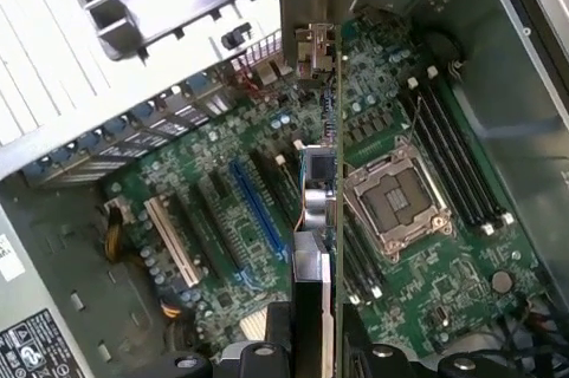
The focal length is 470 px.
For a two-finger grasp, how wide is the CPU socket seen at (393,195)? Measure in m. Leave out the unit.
0.075
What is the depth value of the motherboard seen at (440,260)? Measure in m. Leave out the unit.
0.427
